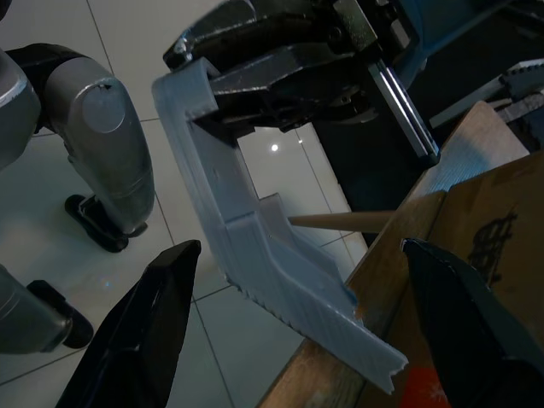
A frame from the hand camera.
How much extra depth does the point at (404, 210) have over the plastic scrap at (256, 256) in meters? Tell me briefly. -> Depth-wise, the point at (404, 210) exceeds the plastic scrap at (256, 256) by 0.268 m.
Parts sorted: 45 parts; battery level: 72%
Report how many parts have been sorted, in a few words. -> 45 parts
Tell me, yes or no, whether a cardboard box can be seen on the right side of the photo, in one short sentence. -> Yes, a brown cardboard box can be seen on the right.
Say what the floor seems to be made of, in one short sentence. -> The floor seems to be made of glossy tiles.
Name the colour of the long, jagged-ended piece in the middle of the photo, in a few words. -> Light grey.
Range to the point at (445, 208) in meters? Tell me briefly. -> The range from the camera to the point at (445, 208) is 0.396 m.
